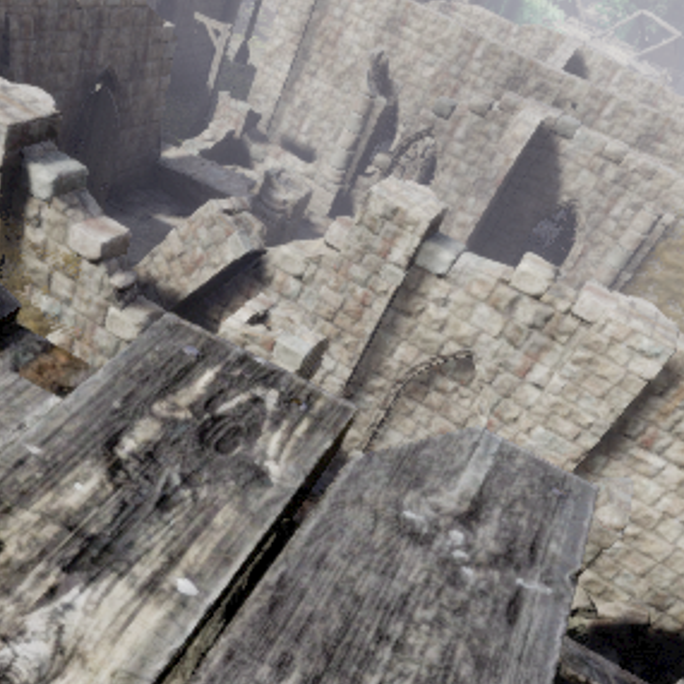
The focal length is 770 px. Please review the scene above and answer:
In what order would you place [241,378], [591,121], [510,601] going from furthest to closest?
[591,121] > [241,378] > [510,601]

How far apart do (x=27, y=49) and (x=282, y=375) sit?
18211mm

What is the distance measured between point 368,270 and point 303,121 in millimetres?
20293

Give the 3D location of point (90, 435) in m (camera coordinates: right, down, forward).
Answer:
(-0.55, 0.21, 1.61)

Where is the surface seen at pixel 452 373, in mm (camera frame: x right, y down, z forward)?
(2107, 772, 16319)

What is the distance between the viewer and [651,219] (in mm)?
27260

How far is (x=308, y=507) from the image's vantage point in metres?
2.43

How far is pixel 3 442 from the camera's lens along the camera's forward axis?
1544 millimetres

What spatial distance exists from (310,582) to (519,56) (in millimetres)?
32036

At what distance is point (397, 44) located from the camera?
106 ft

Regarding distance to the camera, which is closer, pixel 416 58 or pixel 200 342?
pixel 200 342

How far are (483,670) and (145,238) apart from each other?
23270mm

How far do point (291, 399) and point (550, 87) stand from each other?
31182 mm

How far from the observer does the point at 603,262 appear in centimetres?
2822

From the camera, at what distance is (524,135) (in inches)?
1040

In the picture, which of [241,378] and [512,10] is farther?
[512,10]

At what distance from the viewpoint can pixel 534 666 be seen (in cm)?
146

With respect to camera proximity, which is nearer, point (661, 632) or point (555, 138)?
point (661, 632)

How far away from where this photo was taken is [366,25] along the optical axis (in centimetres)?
3244

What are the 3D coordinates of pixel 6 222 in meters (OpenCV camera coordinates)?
(-5.39, -1.88, 12.08)

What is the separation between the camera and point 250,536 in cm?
150

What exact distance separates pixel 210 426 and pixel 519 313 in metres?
13.9

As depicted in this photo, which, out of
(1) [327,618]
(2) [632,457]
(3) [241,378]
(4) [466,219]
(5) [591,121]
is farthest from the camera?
(5) [591,121]
